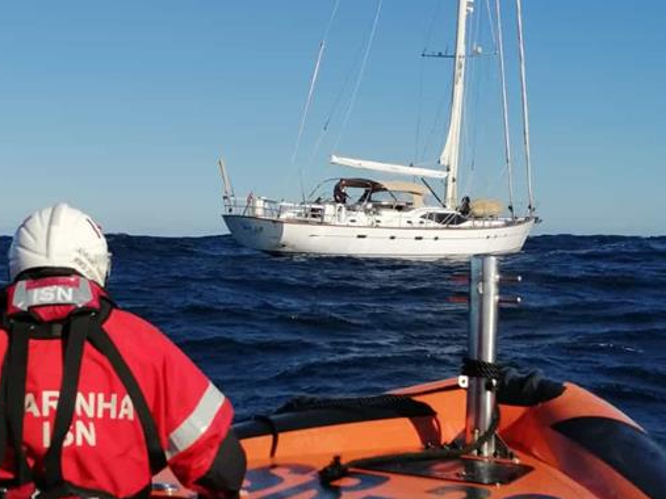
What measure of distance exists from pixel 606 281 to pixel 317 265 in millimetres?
12737

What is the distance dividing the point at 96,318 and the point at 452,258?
31.5 m

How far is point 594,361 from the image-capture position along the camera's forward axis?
9015 millimetres

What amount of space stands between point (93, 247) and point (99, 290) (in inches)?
5.6

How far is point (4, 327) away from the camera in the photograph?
2.07 meters

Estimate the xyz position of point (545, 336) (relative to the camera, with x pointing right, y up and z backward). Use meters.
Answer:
(2.33, -0.96, -10.63)

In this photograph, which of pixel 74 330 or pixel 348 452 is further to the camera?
pixel 348 452

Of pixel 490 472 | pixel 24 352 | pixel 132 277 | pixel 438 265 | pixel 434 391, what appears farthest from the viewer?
pixel 438 265

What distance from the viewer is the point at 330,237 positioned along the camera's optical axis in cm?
3164

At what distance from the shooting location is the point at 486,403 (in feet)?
12.3

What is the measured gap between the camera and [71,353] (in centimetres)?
204

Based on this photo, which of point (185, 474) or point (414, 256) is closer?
point (185, 474)

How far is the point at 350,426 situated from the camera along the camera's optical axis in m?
4.06

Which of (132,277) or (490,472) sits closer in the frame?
(490,472)

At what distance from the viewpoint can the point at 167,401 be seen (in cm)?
217

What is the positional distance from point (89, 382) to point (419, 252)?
1204 inches

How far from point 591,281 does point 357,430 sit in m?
13.4

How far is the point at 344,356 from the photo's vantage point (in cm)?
959

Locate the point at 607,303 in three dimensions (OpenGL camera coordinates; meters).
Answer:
(3.82, -0.76, -13.56)

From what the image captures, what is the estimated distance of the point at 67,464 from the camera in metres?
2.09

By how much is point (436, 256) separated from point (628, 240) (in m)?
10.1

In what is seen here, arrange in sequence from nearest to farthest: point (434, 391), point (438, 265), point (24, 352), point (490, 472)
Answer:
point (24, 352) → point (490, 472) → point (434, 391) → point (438, 265)

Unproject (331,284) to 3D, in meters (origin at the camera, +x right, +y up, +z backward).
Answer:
(-0.03, -0.73, -20.15)
